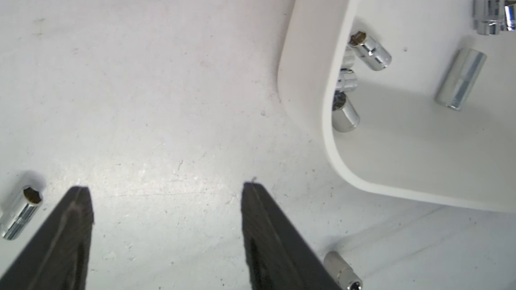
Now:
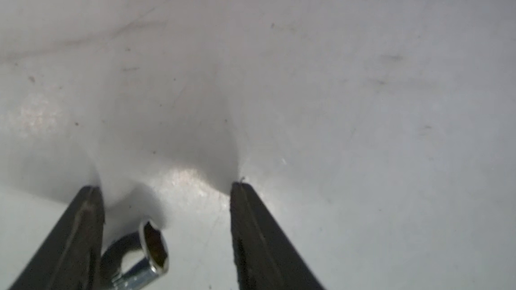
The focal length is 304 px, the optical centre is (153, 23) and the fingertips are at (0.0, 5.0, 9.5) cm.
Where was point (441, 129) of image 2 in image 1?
[84, 48]
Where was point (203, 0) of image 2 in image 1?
out of view
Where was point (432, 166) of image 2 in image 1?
[89, 68]
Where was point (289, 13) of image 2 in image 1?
out of view
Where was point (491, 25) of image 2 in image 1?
out of view
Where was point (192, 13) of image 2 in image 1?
out of view
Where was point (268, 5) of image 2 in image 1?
out of view
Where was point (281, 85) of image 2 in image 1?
out of view
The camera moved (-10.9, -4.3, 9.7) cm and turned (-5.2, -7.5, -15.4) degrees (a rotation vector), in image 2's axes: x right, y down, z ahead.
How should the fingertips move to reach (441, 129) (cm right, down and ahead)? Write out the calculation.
In image 1: (84, 48)
Lens distortion: small
Without the rotation = (84, 48) rotated by (5.2, 7.5, 15.4) degrees = (124, 7)
Parallax in x = 124 - 441 = -317 px
Pixels from centre = 124 - 153 = -29 px
Depth = (focal length * move right - pixels from centre * move ahead) / parallax = (304 * (-10.9) - (-29) * 9.7) / (-317) = (-3313.6 - (-281.3)) / (-317) = -3032.3 / (-317) = 9.6 cm
Right of the camera ~ 9.1 cm
Down from the camera ~ 3.1 cm
Offset = (right, down, depth) - fingertips = (9.1, 3.1, 9.6) - (0.0, 5.0, 9.5) = (9.1, -1.9, 0.1) cm
Would closing now pinch that exact spot? no
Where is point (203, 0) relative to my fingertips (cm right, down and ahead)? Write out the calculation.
In image 1: out of view, so can't triangulate
Depth by eye ~ 8.3 cm
Right of the camera = (x - centre x) * depth / focal length = (203 - 153) * 8.3 / 304 = 1.4 cm
Down from the camera = (y - centre y) * depth / focal length = (0 - 23) * 8.3 / 304 = -0.6 cm
Offset = (right, down, depth) - fingertips = (1.4, -0.6, 8.3) - (0.0, 5.0, 9.5) = (1.4, -5.6, -1.2) cm
Would closing now pinch that exact spot? no
